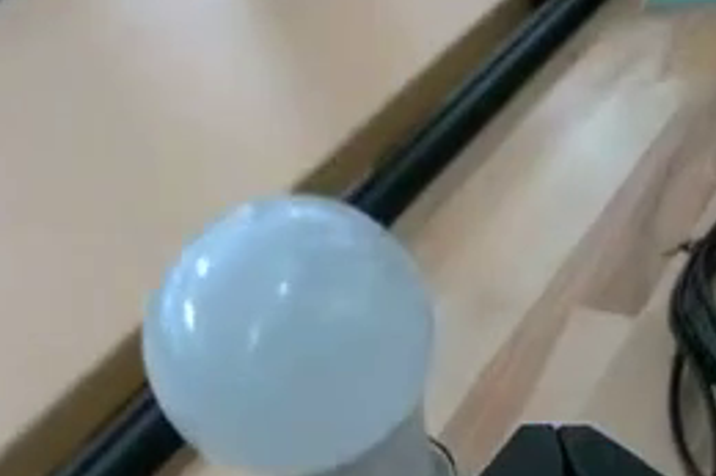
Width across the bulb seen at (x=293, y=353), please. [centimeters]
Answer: 6.1
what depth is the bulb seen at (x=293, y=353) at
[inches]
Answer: 6.8
